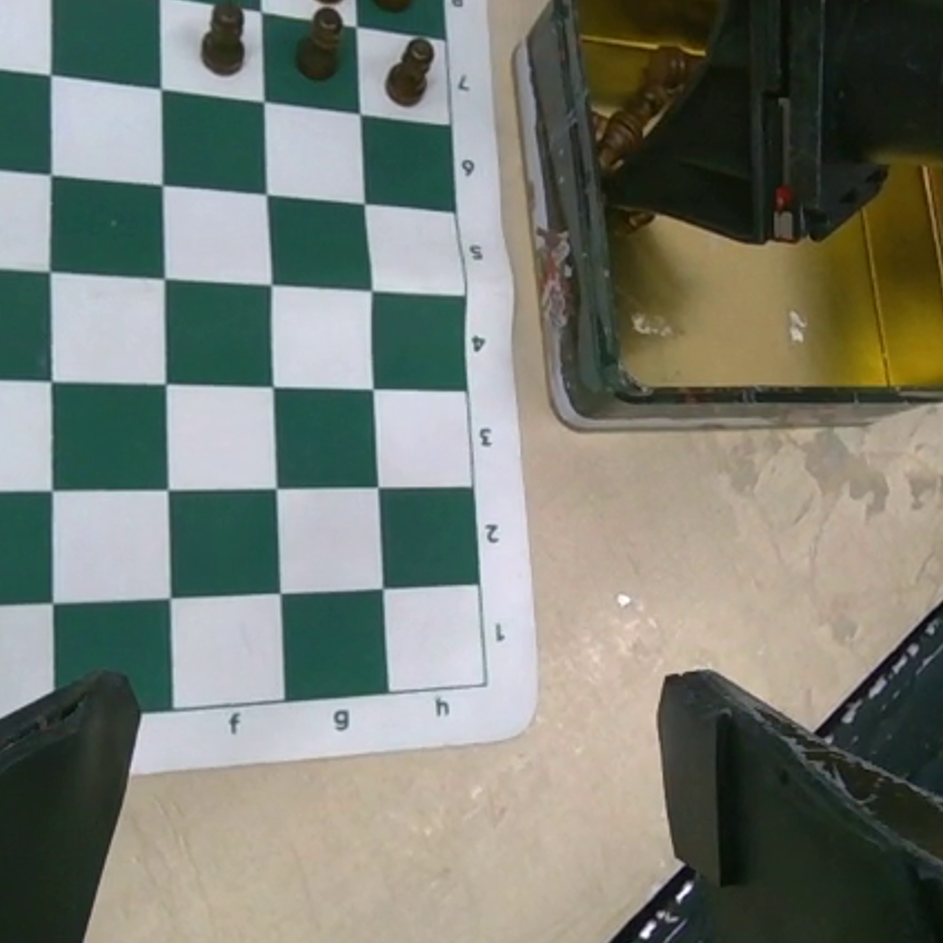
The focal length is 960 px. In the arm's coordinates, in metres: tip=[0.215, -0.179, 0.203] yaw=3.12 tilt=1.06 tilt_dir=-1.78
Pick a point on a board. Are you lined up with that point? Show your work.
Board: at (10, 388)
Spot straight below the gripper: (257, 707)
Gap right in the image ≈ -0.085 m
Gap up in the image ≈ 0.102 m
Image right, in the arm's axes = (cos(yaw), sin(yaw)) = (cos(3.12), sin(3.12)) = (-1.000, 0.022)
Image up, in the arm's axes = (-sin(yaw), cos(yaw)) = (-0.022, -1.000)
Move = gap right * image right + gap up * image up = -0.085 * (-1.000, 0.022) + 0.102 * (-0.022, -1.000) = (0.083, -0.104) m
New position = tip + move = (0.215, -0.179) + (0.083, -0.104) = (0.298, -0.283) m
Length of the move = sqrt(0.083^2 + (-0.104)^2) = 0.133 m
Lined up (within 0.02 m)? 0.133 >= 0.02, so no
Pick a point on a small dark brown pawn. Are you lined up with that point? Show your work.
Small dark brown pawn: at (408, 72)
Spot straight below the gripper: (257, 707)
Gap right in the image ≈ 0.043 m
Gap up in the image ≈ 0.238 m
Image right, in the arm's axes = (cos(yaw), sin(yaw)) = (cos(3.12), sin(3.12)) = (-1.000, 0.022)
Image up, in the arm's axes = (-sin(yaw), cos(yaw)) = (-0.022, -1.000)
Move = gap right * image right + gap up * image up = 0.043 * (-1.000, 0.022) + 0.238 * (-0.022, -1.000) = (-0.048, -0.237) m
New position = tip + move = (0.215, -0.179) + (-0.048, -0.237) = (0.167, -0.416) m
Length of the move = sqrt((-0.048)^2 + (-0.237)^2) = 0.242 m
Lined up (within 0.02 m)? 0.242 >= 0.02, so no
